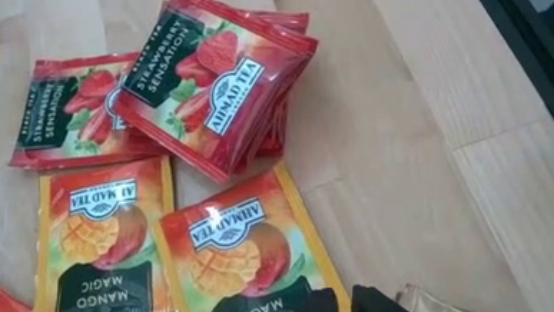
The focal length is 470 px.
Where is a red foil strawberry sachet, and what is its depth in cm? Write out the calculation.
Position in the image: (216, 69)
Endpoints: (175, 153), (254, 12)
Apparent size = √((254 - 175)² + (153 - 12)²) = 162 px
Real size ≈ 6.7 cm
Distance from the camera = focal length · real size / apparent size = 470 · 6.7 / 162 = 19.4 cm
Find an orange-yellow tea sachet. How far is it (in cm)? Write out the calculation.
Position in the image: (245, 261)
Endpoints: (175, 305), (320, 241)
Apparent size = √((320 - 175)² + (305 - 241)²) = 158 px
Real size ≈ 6.3 cm
Distance from the camera = focal length · real size / apparent size = 470 · 6.3 / 158 = 18.7 cm
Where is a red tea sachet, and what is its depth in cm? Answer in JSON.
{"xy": [73, 135], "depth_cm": 22.6}
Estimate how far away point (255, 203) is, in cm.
19.4
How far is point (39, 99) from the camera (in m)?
0.24
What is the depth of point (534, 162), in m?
0.18
